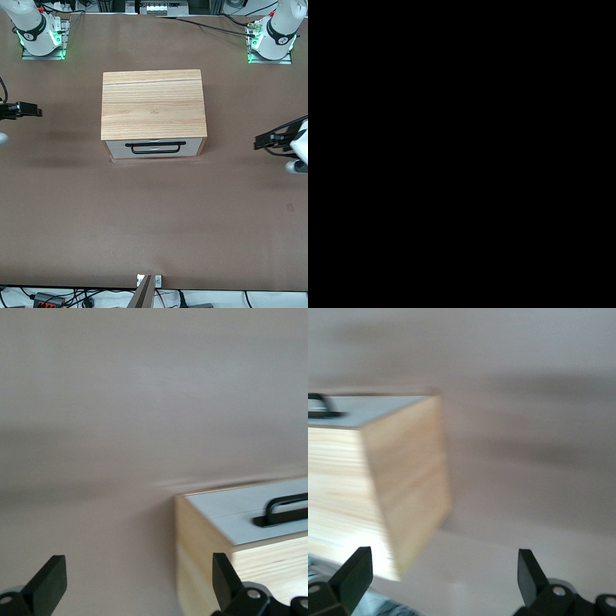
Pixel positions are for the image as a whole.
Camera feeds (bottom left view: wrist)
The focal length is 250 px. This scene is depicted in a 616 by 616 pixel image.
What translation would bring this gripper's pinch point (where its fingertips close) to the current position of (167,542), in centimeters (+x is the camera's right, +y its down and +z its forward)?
(3.7, 10.2, 34.3)

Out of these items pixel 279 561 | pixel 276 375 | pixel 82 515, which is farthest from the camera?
pixel 276 375

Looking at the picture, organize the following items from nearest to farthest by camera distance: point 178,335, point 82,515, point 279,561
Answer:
point 279,561 → point 178,335 → point 82,515

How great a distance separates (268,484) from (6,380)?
0.51 m

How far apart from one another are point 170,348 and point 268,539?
33.0 cm

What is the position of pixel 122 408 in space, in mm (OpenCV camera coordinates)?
(-53, -90, 420)

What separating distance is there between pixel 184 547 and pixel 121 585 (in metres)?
0.16

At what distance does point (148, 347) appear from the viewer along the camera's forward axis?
407 millimetres

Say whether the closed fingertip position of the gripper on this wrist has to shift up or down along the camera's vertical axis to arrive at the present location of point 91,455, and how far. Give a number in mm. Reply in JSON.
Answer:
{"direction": "up", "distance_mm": 76}

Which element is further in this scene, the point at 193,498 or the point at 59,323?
the point at 193,498

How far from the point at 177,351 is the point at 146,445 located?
0.17m

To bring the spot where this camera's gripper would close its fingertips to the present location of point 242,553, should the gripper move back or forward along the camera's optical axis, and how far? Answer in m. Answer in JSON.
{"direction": "forward", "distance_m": 0.138}

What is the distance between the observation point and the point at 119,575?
49.5cm

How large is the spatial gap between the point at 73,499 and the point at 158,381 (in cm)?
25.3

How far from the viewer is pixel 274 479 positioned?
0.54 m

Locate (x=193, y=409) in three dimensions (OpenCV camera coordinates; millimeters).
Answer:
(73, -95, 453)

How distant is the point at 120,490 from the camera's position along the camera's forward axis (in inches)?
17.85

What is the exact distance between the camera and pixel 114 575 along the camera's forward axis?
1.613ft

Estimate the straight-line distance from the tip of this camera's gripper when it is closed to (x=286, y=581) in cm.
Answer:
27.4

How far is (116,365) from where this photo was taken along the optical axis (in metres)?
0.40

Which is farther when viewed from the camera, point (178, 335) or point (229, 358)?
point (229, 358)

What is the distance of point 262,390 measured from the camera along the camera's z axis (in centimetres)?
47.9

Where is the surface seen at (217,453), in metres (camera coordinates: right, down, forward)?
(0.125, -0.016, 0.488)

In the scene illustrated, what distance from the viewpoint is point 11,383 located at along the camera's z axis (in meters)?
0.37

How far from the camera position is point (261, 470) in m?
0.53

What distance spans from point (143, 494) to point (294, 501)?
251 millimetres

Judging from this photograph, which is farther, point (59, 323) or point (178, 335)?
point (178, 335)
